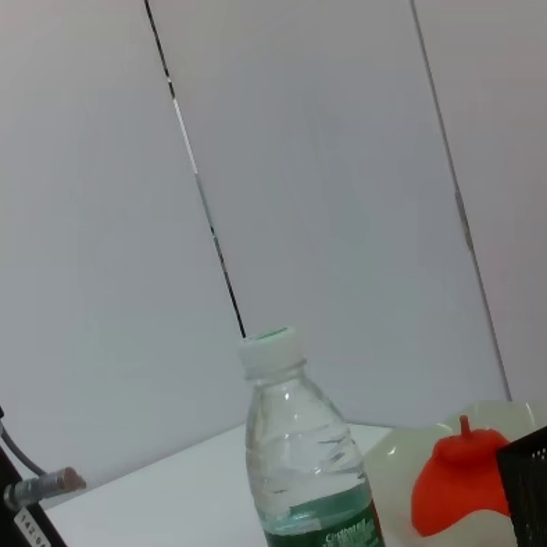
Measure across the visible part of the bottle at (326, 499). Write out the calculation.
Physical size ≈ 5.8 cm
Edges: (259, 518), (370, 488)
Size in the image = √((370 - 259)² + (518 - 488)²) = 115 px
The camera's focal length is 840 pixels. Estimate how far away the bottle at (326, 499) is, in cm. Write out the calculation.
Distance = focal length · physical size / size in the image = 840 · 5.8 / 115 = 42.4 cm
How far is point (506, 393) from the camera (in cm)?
68.4
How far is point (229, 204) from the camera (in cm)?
95.4
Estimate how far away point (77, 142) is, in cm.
92.6
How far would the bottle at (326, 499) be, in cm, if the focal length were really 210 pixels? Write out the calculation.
Distance = focal length · physical size / size in the image = 210 · 5.8 / 115 = 10.6 cm
